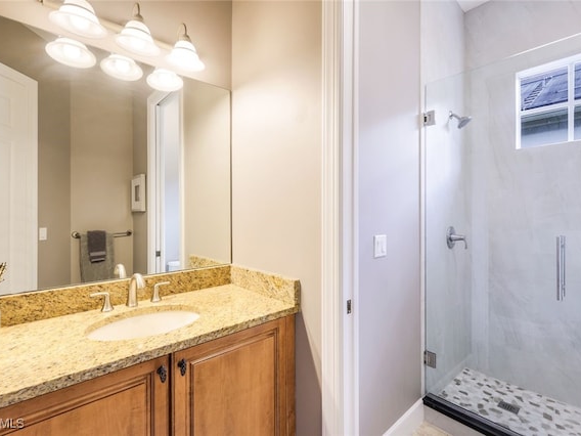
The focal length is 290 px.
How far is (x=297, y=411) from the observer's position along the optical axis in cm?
127

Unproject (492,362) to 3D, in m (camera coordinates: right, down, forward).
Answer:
(1.43, 1.03, 2.09)

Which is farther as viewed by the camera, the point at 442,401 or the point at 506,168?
the point at 506,168

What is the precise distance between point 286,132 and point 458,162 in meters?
1.47

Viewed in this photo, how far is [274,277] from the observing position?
1.35 meters

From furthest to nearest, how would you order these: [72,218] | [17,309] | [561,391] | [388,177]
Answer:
[561,391] → [388,177] → [72,218] → [17,309]

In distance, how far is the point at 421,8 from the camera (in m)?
1.87

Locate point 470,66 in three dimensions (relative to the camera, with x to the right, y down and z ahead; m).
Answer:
(1.49, -1.27, 2.45)

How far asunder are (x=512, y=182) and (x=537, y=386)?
1.36m

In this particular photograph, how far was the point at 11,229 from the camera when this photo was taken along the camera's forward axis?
1.03 m

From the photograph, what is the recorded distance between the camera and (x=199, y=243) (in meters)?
1.57

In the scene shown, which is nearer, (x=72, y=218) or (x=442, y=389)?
(x=72, y=218)

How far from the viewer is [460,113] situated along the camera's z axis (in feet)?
6.77

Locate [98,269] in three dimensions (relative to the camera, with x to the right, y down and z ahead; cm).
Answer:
(-84, 22, 122)

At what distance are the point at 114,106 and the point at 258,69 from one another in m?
0.71

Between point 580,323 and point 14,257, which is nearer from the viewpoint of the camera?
point 14,257

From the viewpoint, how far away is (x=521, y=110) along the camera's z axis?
200 cm

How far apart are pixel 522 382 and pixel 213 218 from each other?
232 centimetres

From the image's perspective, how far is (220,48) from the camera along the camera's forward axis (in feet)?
5.23

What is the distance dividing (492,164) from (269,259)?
71.0 inches

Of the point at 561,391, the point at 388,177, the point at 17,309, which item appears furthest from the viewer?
the point at 561,391

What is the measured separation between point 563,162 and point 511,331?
3.83 feet

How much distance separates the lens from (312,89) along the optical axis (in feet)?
4.01
